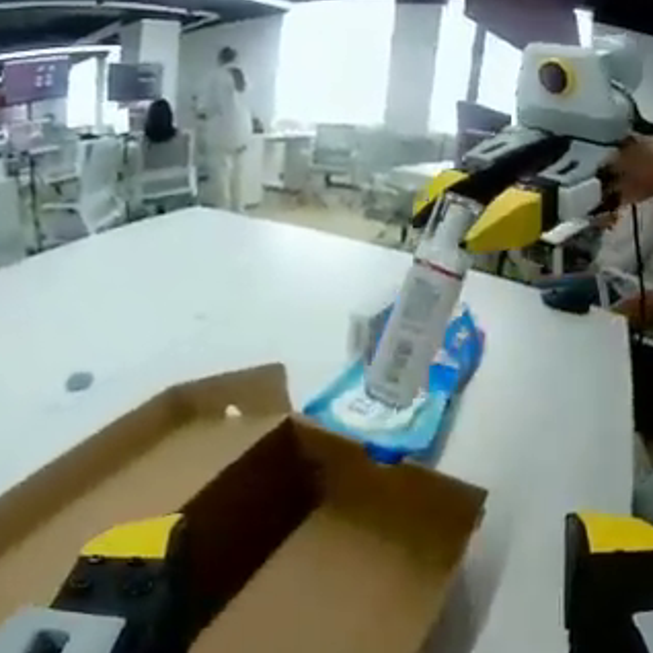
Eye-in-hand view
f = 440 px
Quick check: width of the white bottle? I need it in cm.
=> Around 2.9 cm
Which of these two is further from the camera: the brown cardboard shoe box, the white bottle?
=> The brown cardboard shoe box
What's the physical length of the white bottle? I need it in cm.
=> Around 11.6 cm
